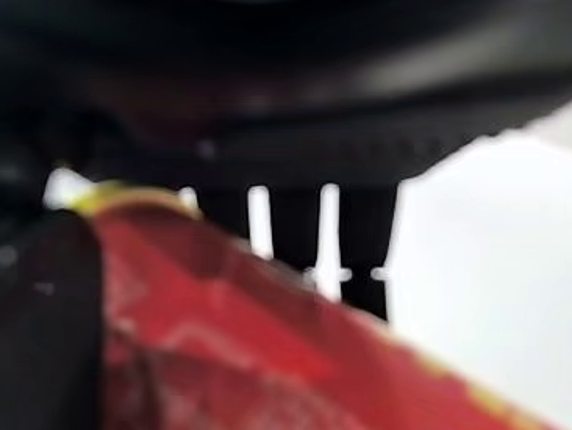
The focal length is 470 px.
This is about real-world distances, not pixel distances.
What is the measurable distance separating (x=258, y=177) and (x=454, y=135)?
29 millimetres

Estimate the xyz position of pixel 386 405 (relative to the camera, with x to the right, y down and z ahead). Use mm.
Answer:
(16, 30, 71)

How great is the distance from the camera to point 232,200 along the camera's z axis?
0.105 metres

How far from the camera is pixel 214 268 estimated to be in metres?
0.089

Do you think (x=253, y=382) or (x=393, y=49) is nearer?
(x=393, y=49)

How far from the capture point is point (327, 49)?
51 millimetres

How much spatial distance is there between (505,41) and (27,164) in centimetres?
5.5

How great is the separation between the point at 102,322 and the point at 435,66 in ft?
0.192

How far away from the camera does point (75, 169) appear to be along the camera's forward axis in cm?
6.4

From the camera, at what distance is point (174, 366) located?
75 millimetres

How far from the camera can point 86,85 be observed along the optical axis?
0.053 meters

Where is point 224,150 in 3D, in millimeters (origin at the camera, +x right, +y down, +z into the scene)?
(-8, -8, 66)

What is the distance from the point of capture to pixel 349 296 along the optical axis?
0.129 m

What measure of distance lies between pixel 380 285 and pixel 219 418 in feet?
0.231

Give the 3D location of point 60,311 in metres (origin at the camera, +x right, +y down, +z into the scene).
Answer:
(-0.030, 0.013, 0.061)

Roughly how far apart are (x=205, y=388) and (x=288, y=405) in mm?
14

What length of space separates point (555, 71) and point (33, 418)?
2.99 inches

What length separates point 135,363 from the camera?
0.251 ft

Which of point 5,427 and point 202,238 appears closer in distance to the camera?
point 5,427

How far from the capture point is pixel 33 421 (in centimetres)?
5.8

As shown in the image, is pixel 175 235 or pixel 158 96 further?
pixel 175 235
